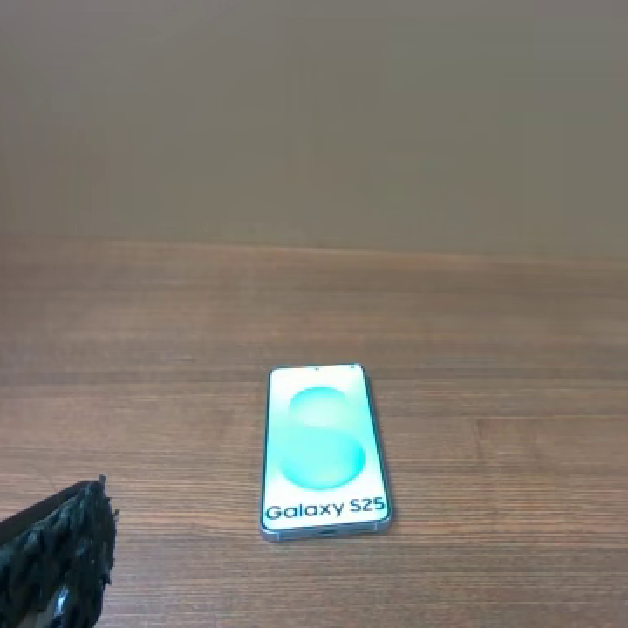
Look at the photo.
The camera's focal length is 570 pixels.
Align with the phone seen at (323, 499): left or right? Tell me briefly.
I'm going with left.
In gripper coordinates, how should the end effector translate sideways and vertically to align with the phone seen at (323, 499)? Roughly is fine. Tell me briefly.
Move the gripper 0.03 m left and 0.15 m down.
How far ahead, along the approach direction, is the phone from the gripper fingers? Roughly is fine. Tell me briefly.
The phone is 0.16 m ahead.
